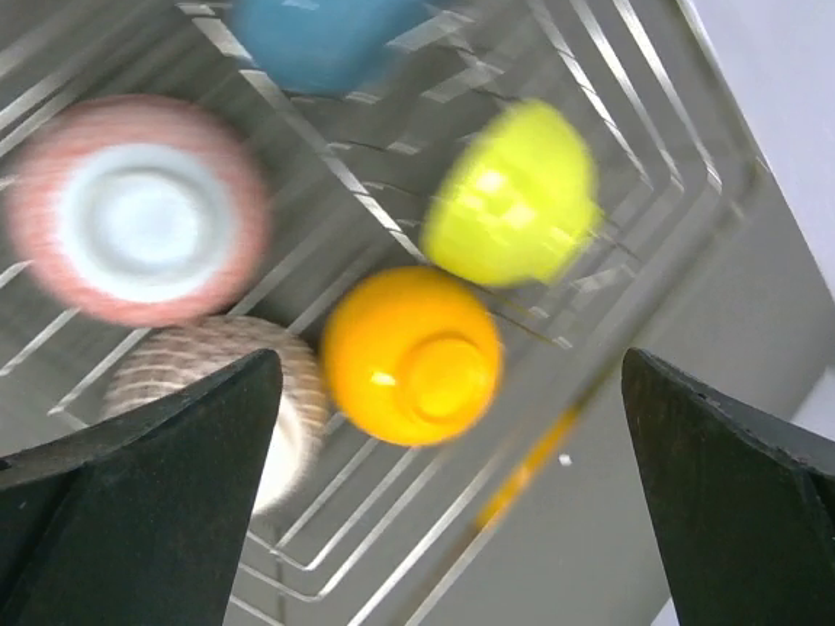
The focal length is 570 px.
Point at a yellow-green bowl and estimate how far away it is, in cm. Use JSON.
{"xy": [508, 199], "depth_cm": 28.7}
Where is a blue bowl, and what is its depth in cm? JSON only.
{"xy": [326, 0], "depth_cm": 23.5}
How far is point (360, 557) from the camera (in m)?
0.403
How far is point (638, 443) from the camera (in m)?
0.137
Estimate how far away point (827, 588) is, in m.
0.067
